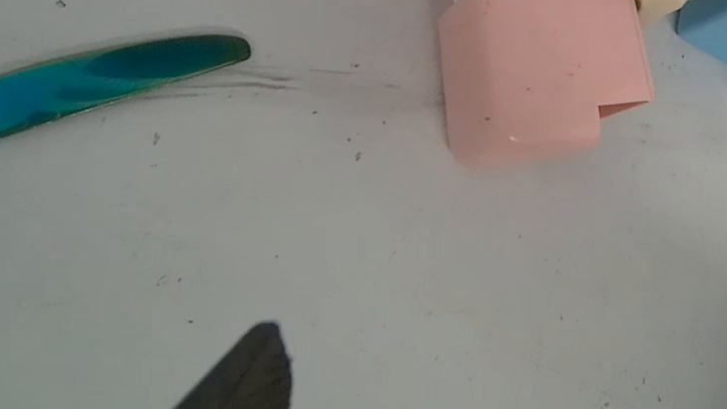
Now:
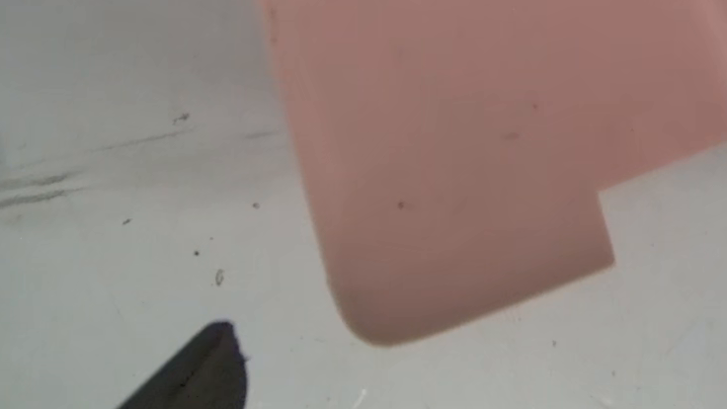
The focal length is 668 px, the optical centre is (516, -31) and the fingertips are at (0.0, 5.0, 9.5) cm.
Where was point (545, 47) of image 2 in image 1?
[585, 45]
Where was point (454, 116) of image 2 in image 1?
[550, 61]
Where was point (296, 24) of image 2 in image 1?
[497, 9]
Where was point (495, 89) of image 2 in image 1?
[566, 55]
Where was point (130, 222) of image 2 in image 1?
[317, 113]
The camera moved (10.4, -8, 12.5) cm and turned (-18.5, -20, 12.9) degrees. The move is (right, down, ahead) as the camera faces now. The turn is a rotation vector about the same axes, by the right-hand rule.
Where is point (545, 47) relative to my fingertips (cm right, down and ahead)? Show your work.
Match in image 1: (585, 45)
Lens distortion: small
Without the rotation = (585, 45) rotated by (18.5, 20, -12.9) degrees = (836, -226)
Disparity in x = 836 − 545 = 291 px
Pixels from centre = 836 − 516 = 320 px
Depth = (focal length × move right − pixels from centre × move ahead) / disparity = (668 × 10.4 − 320 × 12.5) / 291 = (6947.2 − 4000) / 291 = 2947.2 / 291 = 10.1 cm
Right of the camera = (x − centre x) × depth / focal length = (545 − 516) × 10.1 / 668 = 0.4 cm
Down from the camera = (y − centre y) × depth / focal length = (47 − (-31)) × 10.1 / 668 = 1.2 cm
From the fingertips = (right, down, depth) − fingertips = (0.4, 1.2, 10.1) − (0.0, 5.0, 9.5) = (0.4, -3.8, 0.6) cm
Would the fingertips close on that exact spot? no
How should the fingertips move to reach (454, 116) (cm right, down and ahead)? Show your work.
Match in image 1: (550, 61)
Lens distortion: small
Without the rotation = (550, 61) rotated by (18.5, 20, -12.9) degrees = (797, -198)
Disparity in x = 797 − 454 = 343 px
Pixels from centre = 797 − 516 = 281 px
Depth = (focal length × move right − pixels from centre × move ahead) / disparity = (668 × 10.4 − 281 × 12.5) / 343 = (6947.2 − 3512.5) / 343 = 3434.7 / 343 = 10.0 cm
Right of the camera = (x − centre x) × depth / focal length = (454 − 516) × 10.0 / 668 = -0.9 cm
Down from the camera = (y − centre y) × depth / focal length = (116 − (-31)) × 10.0 / 668 = 2.2 cm
From the fingertips = (right, down, depth) − fingertips = (-0.9, 2.2, 10.0) − (0.0, 5.0, 9.5) = (-0.9, -2.8, 0.5) cm
Would the fingertips close on that exact spot? no
